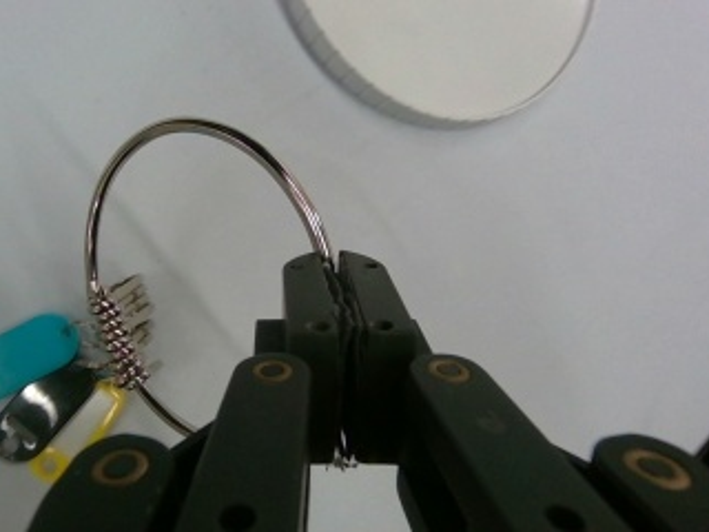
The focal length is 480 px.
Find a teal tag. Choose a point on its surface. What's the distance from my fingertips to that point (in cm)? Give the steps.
Where the fingertips would meet: at (327, 302), depth ≈ 11.2 cm
Teal tag: at (25, 353), depth ≈ 17.5 cm
Forward = object depth − fingertip depth = 17.5 − 11.2 = 6.3 cm
Right of the fingertips ≈ -10.5 cm
Down from the fingertips ≈ 2.3 cm
Total distance = √(forward² + right² + down²) = √(6.3² + (-10.5)² + 2.3²) = 12.5 cm
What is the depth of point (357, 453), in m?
0.083
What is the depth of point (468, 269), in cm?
24.2
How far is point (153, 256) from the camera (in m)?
0.197
